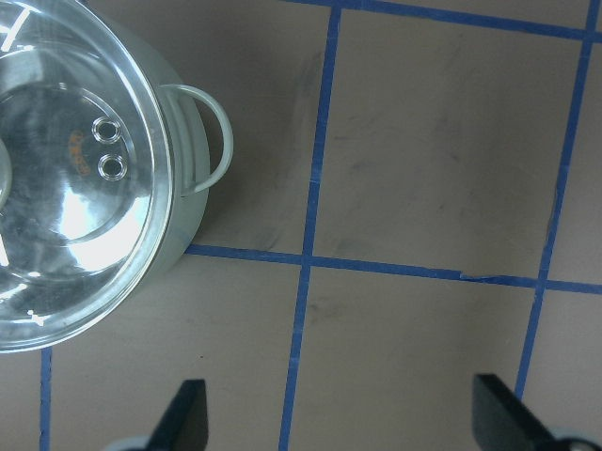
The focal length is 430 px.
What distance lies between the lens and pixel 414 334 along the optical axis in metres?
0.437

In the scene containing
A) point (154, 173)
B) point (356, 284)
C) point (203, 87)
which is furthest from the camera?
point (356, 284)

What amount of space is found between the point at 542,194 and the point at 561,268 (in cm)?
7.8

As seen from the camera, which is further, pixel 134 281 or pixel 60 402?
pixel 60 402

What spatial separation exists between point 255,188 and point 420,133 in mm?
163

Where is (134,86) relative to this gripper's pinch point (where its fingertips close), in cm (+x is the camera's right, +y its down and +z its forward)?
(-11.6, -14.3, 10.5)

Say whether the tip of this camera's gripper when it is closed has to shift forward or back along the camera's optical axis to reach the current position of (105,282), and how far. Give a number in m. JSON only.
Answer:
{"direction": "forward", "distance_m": 0.136}

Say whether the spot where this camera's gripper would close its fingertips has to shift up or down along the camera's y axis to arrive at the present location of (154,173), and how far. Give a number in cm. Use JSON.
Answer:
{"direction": "up", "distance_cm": 9.1}

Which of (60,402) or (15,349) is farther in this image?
(60,402)

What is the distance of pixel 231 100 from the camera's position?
0.396 meters

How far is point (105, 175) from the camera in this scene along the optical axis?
36.4cm

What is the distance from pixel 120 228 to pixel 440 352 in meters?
0.328

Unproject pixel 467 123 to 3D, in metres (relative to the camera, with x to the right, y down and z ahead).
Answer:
(0.151, -0.093, 0.407)

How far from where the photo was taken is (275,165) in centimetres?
40.6

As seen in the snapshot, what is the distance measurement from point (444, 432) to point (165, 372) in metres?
0.295

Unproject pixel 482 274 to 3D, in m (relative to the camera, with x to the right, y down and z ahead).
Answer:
(0.174, 0.052, 0.430)

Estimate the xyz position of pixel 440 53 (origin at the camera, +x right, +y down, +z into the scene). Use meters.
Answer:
(0.122, -0.155, 0.396)

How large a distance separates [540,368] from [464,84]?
299 millimetres

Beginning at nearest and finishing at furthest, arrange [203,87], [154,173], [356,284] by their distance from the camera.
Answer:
[154,173], [203,87], [356,284]

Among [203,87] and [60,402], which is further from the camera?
[60,402]

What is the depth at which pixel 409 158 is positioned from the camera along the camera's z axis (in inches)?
16.14

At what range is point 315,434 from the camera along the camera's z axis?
45.0 centimetres

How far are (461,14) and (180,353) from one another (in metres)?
0.416

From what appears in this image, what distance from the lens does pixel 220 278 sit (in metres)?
0.420

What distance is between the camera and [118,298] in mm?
282

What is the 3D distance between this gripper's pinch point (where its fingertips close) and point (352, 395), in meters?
0.310

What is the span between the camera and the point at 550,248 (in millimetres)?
429
